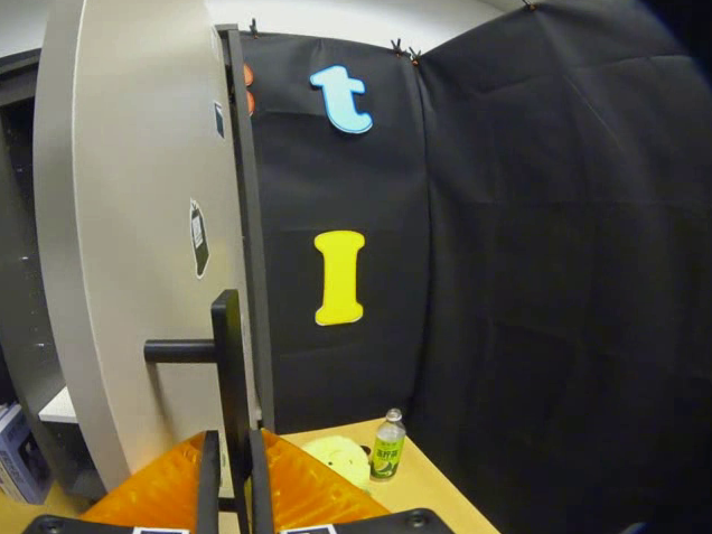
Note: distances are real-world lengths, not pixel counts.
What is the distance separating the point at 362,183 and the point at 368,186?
26 millimetres

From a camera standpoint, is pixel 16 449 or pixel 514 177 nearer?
pixel 16 449

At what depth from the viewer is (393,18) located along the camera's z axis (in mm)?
1226

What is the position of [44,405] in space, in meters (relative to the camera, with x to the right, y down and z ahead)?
(-0.480, 0.268, 0.392)

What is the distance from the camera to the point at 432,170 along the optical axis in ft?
4.12

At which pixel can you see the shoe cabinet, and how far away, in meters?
(16, 264), 0.374 meters

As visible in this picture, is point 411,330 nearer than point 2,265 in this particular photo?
No

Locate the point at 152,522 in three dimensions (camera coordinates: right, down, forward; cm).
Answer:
(-4.6, 7.9, 6.3)

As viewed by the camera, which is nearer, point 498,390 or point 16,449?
point 16,449

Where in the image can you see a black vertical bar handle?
[228, 352]

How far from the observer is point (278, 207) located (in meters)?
1.04

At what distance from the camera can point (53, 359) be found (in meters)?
0.45

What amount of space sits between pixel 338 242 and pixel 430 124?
0.61 meters

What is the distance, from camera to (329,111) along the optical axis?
1080mm

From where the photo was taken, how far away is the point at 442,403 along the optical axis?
1258 mm

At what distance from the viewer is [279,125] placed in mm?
1018

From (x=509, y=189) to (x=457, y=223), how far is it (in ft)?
0.81

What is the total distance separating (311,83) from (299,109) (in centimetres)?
12.4

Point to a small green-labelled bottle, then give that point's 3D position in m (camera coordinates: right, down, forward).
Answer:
(389,445), at (0.102, 0.435, 0.721)

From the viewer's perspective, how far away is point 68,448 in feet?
1.44
